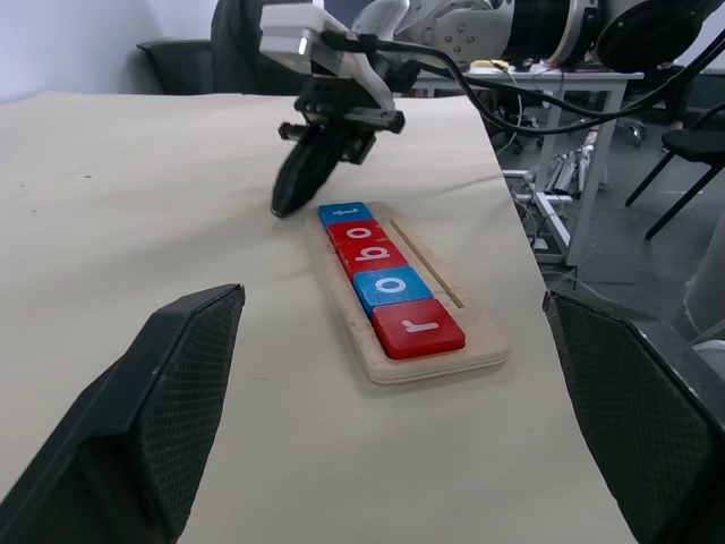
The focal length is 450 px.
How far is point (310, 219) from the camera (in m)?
0.306
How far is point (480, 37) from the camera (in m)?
0.318
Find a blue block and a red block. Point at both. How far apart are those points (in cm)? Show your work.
Blue block: at (389, 286), depth ~ 21.7 cm
Red block: at (411, 329), depth ~ 18.5 cm
Difference across the image ~ 1.9 cm
Depth difference = 21.7 - 18.5 = 3.2 cm
Distance = sqrt(difference across the image**2 + depth difference**2) = sqrt(1.9**2 + 3.2**2) = 3.7 cm
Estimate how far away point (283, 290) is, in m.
0.242
